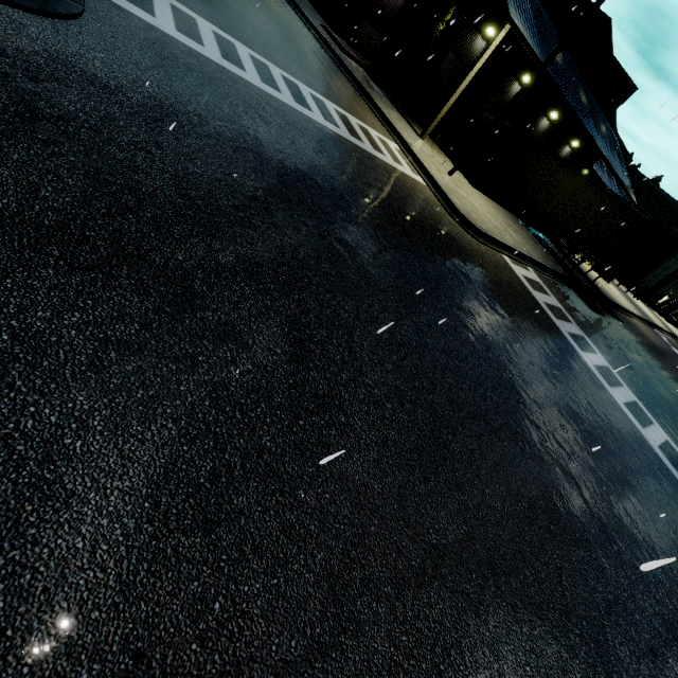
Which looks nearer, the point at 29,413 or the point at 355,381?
the point at 29,413

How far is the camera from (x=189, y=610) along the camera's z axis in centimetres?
208

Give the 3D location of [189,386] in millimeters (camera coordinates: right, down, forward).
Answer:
(-1290, 406, 2918)

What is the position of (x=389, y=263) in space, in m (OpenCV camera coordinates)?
(1.01, -1.52, 6.80)

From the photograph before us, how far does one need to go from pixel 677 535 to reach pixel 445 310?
6.68 metres

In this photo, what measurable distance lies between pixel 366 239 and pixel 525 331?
5538 millimetres

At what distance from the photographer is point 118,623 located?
188cm

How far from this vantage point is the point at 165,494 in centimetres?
236

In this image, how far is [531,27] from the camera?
16219 millimetres

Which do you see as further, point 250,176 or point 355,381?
point 250,176

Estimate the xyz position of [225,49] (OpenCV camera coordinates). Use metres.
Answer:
(-2.97, -7.56, 8.84)

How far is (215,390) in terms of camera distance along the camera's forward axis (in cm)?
304

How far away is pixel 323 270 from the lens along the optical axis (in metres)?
5.24

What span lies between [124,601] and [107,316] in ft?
6.78

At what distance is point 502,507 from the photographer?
434 centimetres

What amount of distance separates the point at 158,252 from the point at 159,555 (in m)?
2.81

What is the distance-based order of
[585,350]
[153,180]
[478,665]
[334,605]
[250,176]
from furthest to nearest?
1. [585,350]
2. [250,176]
3. [153,180]
4. [478,665]
5. [334,605]

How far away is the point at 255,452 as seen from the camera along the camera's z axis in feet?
9.53

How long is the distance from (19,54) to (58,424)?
4963 millimetres

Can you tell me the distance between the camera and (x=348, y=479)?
3.28 metres

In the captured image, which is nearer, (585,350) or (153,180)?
(153,180)

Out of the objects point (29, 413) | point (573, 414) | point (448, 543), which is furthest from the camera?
point (573, 414)

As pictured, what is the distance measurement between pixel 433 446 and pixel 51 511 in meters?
3.70
